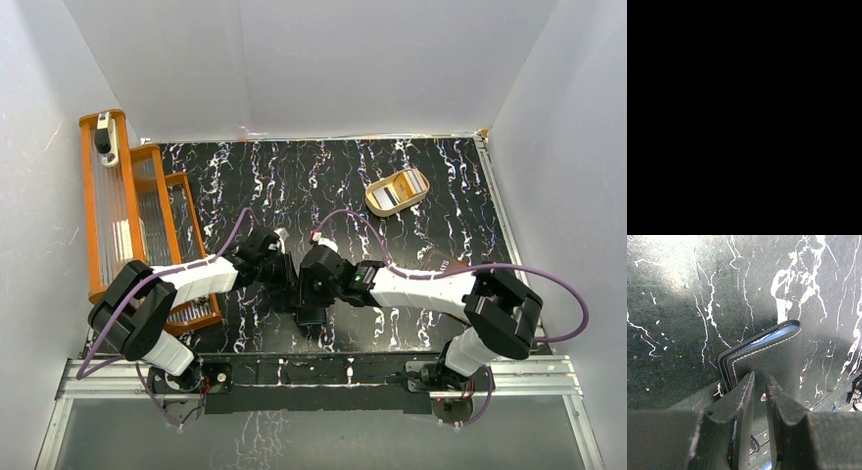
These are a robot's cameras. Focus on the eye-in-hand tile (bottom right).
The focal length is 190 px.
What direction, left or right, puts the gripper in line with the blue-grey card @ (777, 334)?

My answer: right.

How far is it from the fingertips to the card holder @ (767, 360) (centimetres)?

Something like 1.6 cm.

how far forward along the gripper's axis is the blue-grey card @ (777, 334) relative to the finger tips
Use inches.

That'd be 1.1 in.

